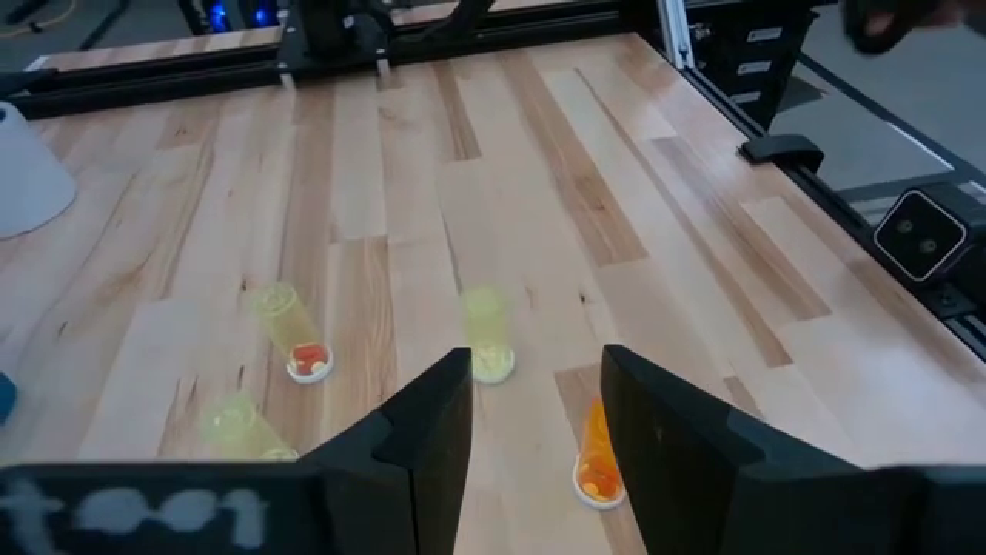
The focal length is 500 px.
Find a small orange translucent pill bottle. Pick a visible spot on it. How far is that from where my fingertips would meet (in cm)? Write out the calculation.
Where the fingertips would meet: at (542, 369), depth ~ 11.0 cm
Small orange translucent pill bottle: at (296, 338), depth ~ 27.3 cm
Forward = object depth - fingertip depth = 27.3 - 11.0 = 16.3 cm
Right of the fingertips ~ -12.0 cm
Down from the fingertips ~ 1.2 cm
Straight-line distance = sqrt(forward**2 + right**2 + down**2) = sqrt(16.3**2 + (-12.0)**2 + 1.2**2) = 20.3 cm
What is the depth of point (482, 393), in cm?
27.7
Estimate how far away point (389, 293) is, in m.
0.33
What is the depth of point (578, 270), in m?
0.34
